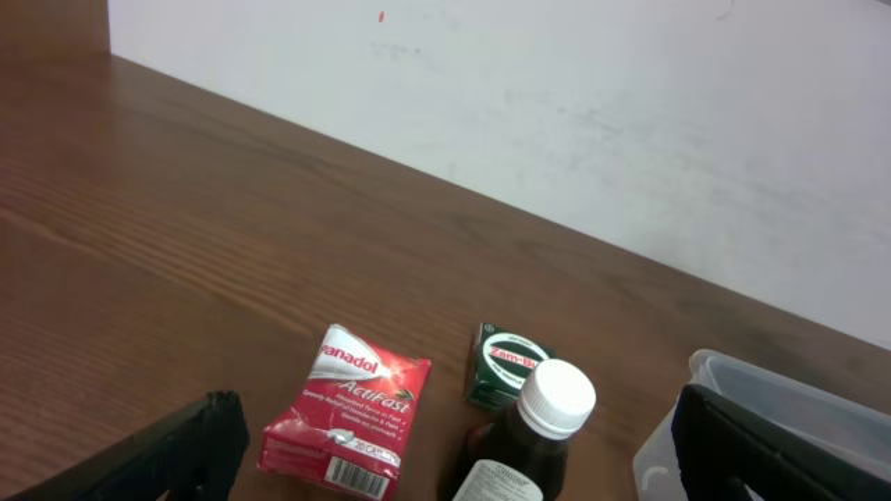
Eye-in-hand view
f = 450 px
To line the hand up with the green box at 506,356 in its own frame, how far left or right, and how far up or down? It's 1.7 in right and 5.6 in down in the gripper's frame.
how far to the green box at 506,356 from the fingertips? Estimated at 9.6 in.
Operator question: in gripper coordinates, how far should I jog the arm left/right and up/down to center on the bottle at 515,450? To line the gripper up with the bottle at 515,450 in its own frame, it should move 1.2 in right and 3.9 in down.
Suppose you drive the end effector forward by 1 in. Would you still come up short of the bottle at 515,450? Yes.
